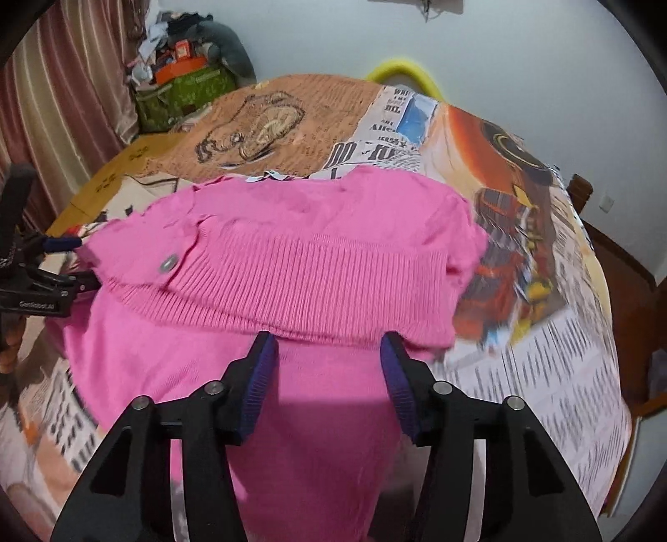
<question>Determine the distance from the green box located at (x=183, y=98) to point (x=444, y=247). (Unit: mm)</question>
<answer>1453</answer>
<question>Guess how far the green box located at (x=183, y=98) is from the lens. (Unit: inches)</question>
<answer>37.0</answer>
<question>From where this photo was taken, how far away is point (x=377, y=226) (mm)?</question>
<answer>169</answer>
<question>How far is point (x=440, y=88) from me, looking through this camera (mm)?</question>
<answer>831</answer>
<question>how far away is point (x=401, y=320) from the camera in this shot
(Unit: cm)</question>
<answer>12.3</answer>
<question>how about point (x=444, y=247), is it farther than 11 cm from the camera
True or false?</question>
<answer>True</answer>
